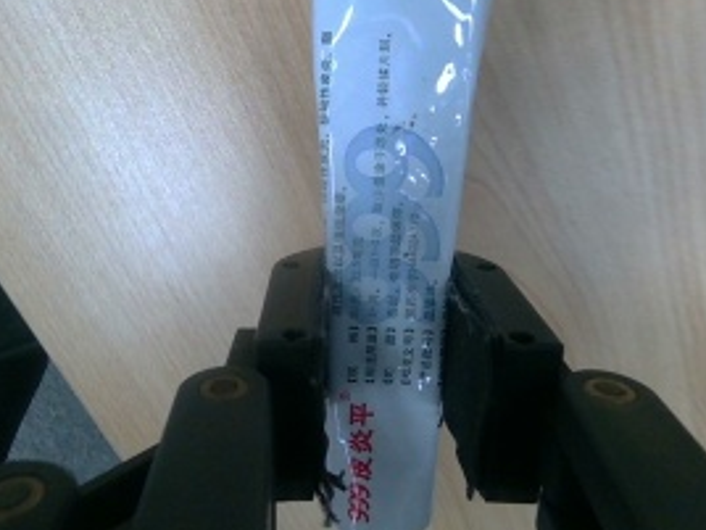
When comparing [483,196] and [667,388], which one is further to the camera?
[667,388]

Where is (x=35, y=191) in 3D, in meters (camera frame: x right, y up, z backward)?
(-0.083, 0.019, -0.145)

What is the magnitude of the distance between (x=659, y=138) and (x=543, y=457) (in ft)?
0.37

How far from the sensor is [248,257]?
157 mm

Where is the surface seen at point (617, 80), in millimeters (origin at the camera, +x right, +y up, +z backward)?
(68, 47, -151)

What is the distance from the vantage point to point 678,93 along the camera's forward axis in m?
0.15

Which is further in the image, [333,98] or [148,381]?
[148,381]

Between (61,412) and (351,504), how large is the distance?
855mm

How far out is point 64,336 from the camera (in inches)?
6.28

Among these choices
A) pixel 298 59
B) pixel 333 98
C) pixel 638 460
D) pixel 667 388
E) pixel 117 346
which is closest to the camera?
pixel 638 460

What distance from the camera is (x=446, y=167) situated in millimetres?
85

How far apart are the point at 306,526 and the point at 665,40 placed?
0.582 feet

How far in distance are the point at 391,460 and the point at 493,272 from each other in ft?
0.12

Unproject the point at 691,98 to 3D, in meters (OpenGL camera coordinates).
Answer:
(0.088, 0.043, -0.154)

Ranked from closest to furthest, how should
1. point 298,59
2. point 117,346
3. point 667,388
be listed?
1. point 298,59
2. point 117,346
3. point 667,388

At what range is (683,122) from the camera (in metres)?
0.16

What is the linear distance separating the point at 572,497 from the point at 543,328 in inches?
0.86

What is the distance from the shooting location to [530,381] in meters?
0.08

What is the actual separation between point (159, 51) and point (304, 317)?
8.9cm

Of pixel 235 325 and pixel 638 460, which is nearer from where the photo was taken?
pixel 638 460

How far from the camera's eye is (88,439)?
83.6cm

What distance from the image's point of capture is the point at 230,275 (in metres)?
0.16

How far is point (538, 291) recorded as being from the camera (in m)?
0.17
